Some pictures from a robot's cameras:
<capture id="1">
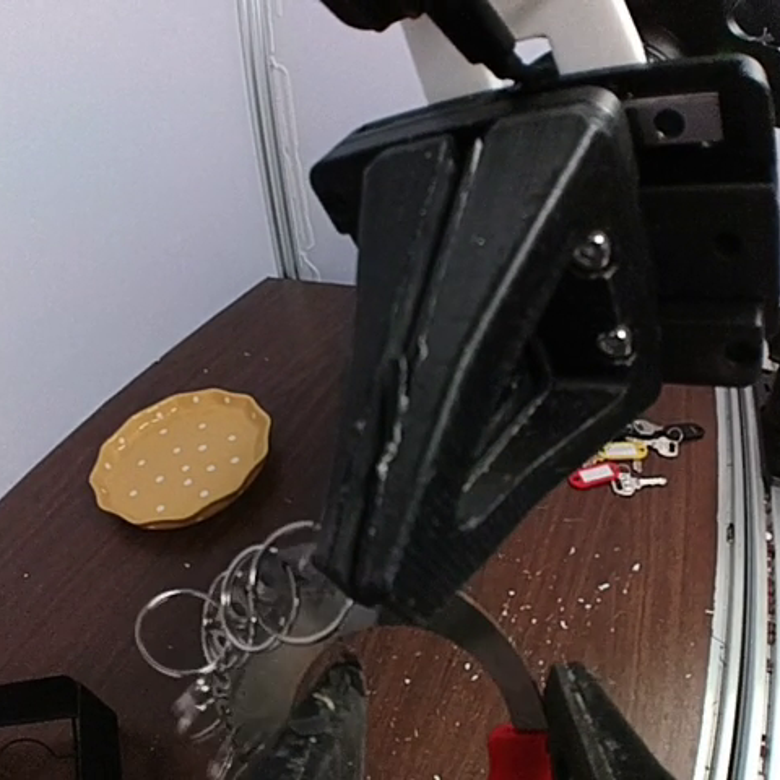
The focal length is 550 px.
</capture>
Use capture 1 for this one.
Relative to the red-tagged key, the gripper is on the left.
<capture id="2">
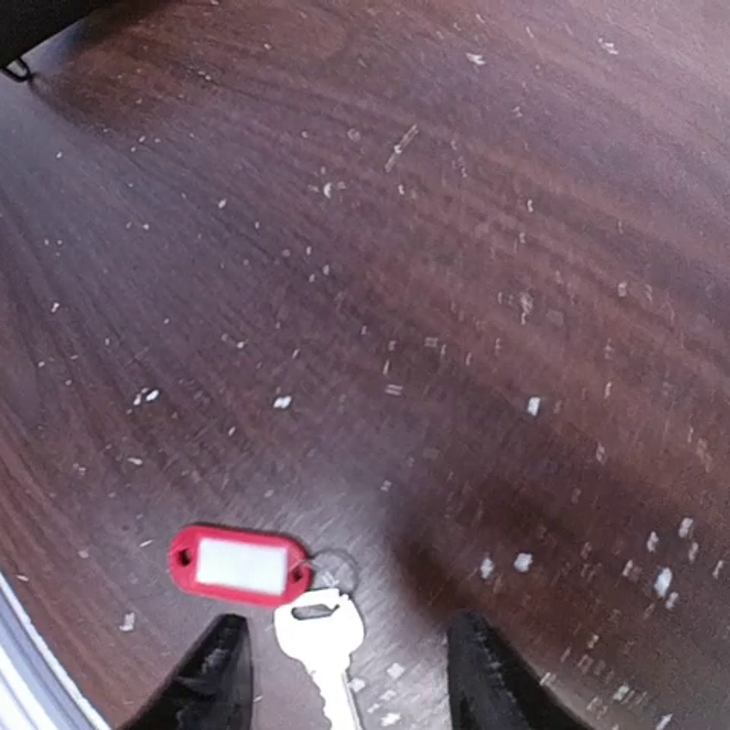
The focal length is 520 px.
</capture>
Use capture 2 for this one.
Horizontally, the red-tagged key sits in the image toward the left.
